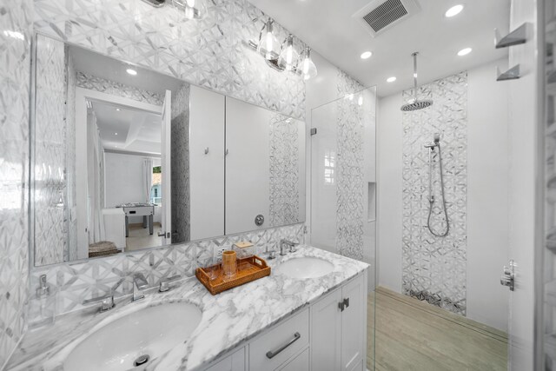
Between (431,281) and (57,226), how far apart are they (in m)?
3.28

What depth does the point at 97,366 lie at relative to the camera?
2.20ft

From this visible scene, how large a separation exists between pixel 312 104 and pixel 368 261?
161cm

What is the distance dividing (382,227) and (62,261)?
3128mm

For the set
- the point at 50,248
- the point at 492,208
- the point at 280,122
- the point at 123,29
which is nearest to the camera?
the point at 50,248

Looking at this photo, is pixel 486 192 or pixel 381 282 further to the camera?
pixel 381 282

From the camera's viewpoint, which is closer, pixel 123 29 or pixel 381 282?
pixel 123 29

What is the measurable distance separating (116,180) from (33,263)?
0.42 metres

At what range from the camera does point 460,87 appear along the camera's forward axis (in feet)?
7.23

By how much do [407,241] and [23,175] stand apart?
3.28m

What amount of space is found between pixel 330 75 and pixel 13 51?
2.16m

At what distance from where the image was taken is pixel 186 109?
116 cm

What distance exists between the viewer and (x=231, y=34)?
1350mm

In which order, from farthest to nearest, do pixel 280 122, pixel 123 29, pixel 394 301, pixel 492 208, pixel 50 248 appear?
pixel 394 301 > pixel 492 208 > pixel 280 122 > pixel 123 29 > pixel 50 248

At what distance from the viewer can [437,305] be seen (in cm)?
230

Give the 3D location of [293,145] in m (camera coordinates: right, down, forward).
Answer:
(0.13, -0.35, 1.74)

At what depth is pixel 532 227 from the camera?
36 cm

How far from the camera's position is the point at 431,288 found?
2.34m

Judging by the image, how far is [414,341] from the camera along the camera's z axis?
1776 mm

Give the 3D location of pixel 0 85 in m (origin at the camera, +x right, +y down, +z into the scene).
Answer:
(-0.81, -0.29, 0.58)

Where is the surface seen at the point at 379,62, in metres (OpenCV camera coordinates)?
(1.08, -1.30, 2.09)

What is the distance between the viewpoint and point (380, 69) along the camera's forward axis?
7.22 ft

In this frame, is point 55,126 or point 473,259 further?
point 473,259
